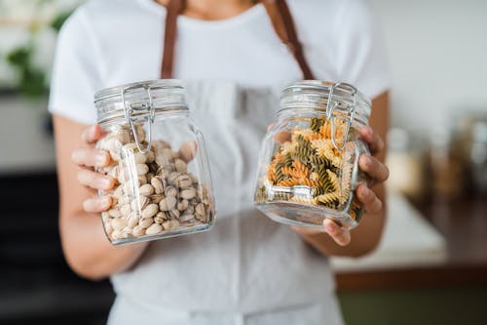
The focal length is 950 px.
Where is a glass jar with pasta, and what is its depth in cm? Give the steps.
Position in the image: (315, 156)
Opposite edges: (299, 224), (330, 84)
Span in pixels = √((330 − 299)² + (224 − 84)²) = 143 px
Real span ≈ 13.7 cm
Depth = focal length × real span ÷ span in pixels = 950 × 13.7 ÷ 143 = 91.0 cm
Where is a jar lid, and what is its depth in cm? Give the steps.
Position in the image: (139, 99)
Opposite edges: (94, 104), (183, 92)
Span in pixels = √((183 − 94)² + (104 − 92)²) = 90 px
Real span ≈ 8.6 cm
Depth = focal length × real span ÷ span in pixels = 950 × 8.6 ÷ 90 = 90.8 cm
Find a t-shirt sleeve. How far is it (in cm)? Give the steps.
Position in the image: (75, 71)
Opposite edges: (74, 120), (78, 9)
Span in pixels = √((78 − 74)² + (120 − 9)²) = 111 px
Real span ≈ 12.4 cm
Depth = focal length × real span ÷ span in pixels = 950 × 12.4 ÷ 111 = 106.1 cm
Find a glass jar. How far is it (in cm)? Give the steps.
Position in the image: (153, 163)
Opposite edges: (139, 83), (165, 237)
Span in pixels = √((165 − 139)² + (237 − 83)²) = 156 px
Real span ≈ 14.9 cm
Depth = focal length × real span ÷ span in pixels = 950 × 14.9 ÷ 156 = 90.7 cm
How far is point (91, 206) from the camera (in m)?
0.897
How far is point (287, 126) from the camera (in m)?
0.943
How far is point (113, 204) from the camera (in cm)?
90.0
